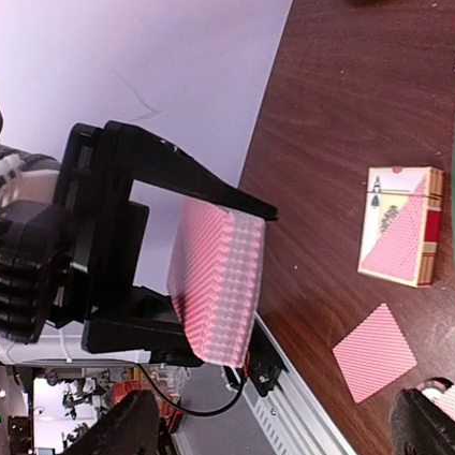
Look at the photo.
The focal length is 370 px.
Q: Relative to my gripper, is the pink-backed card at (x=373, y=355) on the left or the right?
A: Hmm, right.
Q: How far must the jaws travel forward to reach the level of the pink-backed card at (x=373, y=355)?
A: The pink-backed card at (x=373, y=355): 168 mm.
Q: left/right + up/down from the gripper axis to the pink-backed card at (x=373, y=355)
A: Go 93 mm to the right and 149 mm down.
